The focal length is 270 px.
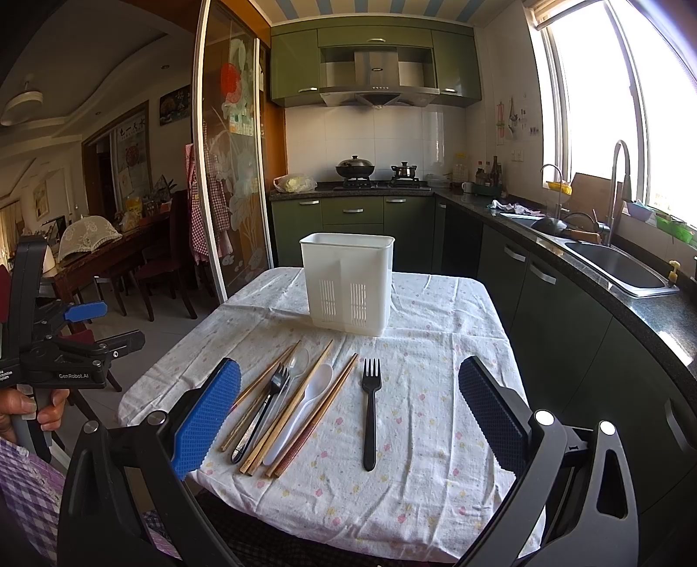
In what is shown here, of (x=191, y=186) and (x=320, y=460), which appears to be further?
(x=191, y=186)

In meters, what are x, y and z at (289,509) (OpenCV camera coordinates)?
(-0.055, 0.212, 0.188)

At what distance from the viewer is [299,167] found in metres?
2.360

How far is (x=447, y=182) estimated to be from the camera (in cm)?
223.3

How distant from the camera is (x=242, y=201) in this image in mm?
1573

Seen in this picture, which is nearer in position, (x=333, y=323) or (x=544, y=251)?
(x=333, y=323)

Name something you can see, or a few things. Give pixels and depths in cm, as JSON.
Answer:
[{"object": "white caddy", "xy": [348, 284], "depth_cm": 41.6}]

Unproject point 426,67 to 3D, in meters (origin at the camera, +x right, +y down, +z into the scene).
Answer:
(0.712, -1.961, 1.714)

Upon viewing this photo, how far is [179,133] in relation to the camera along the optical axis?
2.200 metres

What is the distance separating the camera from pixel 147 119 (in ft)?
6.916

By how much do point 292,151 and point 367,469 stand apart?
8.528 feet

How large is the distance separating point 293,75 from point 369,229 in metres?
1.471

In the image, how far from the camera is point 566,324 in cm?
51.9

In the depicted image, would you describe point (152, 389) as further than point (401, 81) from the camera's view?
No

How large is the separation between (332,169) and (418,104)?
3.377ft

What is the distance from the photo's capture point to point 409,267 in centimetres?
216.2

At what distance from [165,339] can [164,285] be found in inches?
45.77

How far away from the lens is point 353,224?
202.9cm
